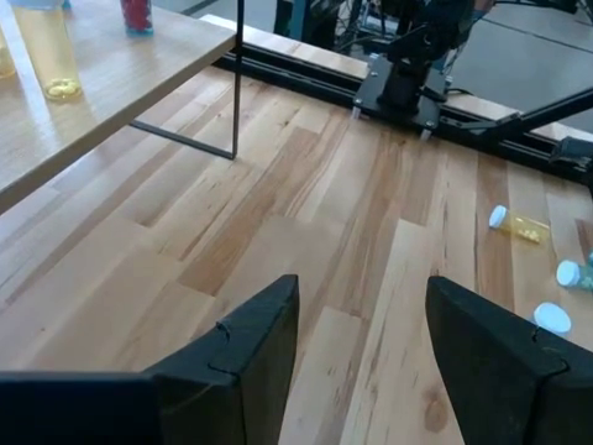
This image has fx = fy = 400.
Leaving out the nearer of the small yellow bottle at x=524, y=228 and the white cap at x=551, y=319 to the camera, is the small yellow bottle at x=524, y=228 the one left?
Answer: Yes.
Panning which way, left or right, would bring the small yellow bottle at x=524, y=228 through the centre of the view before it exits?
Answer: Right.
If a radar at the camera scanned the scene, which of the small yellow bottle at x=524, y=228 or the white cap at x=551, y=319 would give the shorter echo delay?
Answer: The white cap.
